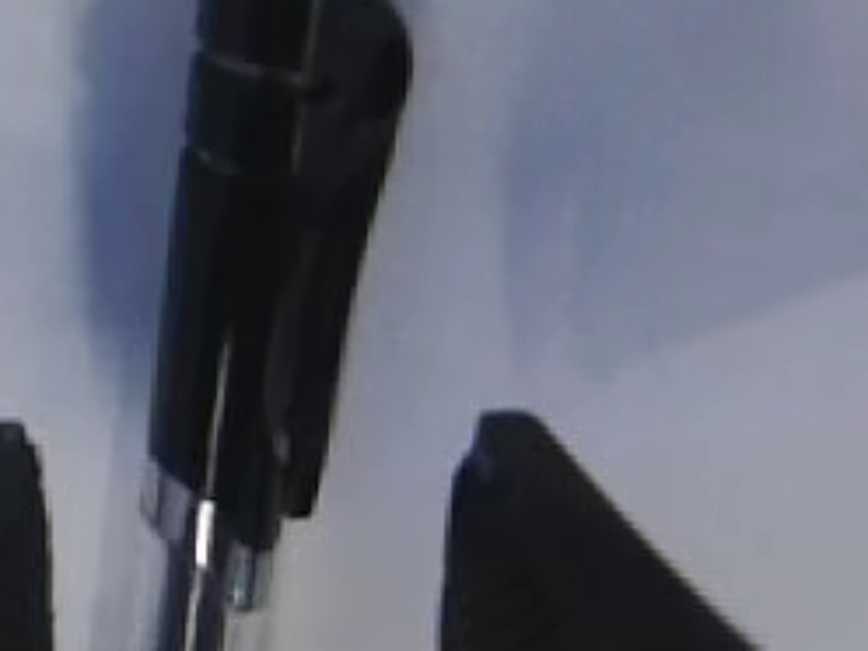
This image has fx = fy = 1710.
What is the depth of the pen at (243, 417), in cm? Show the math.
Physical size ~ 1.5 cm
Endpoints: (151, 405), (332, 429)
Size in pixels = sqrt((332 - 151)**2 + (429 - 405)**2) = 183 px
Distance = focal length * physical size / size in pixels = 1710 * 1.5 / 183 = 14.0 cm
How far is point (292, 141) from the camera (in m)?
0.123
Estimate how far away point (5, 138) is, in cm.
13.4
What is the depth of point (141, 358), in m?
0.140
